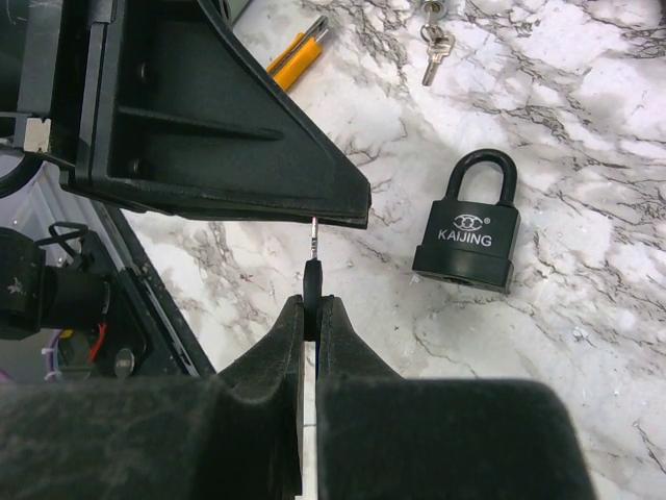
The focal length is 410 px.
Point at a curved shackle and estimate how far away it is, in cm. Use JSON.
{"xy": [495, 156], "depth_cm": 25.5}
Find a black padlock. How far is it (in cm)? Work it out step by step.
Pixel: (465, 249)
Edge pixels: (431, 207), (518, 225)
Span in pixels = sqrt((518 - 431)^2 + (225 - 207)^2) = 89 px
Real span: about 5.2 cm
Depth = focal length * real span / span in pixels = 410 * 5.2 / 89 = 24.0 cm
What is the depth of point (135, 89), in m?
0.125
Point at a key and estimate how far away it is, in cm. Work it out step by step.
Pixel: (440, 47)
Edge pixels: (423, 75), (448, 34)
Span in pixels = sqrt((448 - 423)^2 + (75 - 34)^2) = 48 px
Real span: about 3.5 cm
Depth = focal length * real span / span in pixels = 410 * 3.5 / 48 = 29.9 cm
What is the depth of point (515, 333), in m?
0.240
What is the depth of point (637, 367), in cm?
20.8
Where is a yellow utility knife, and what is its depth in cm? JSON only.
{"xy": [304, 51], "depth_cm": 35.8}
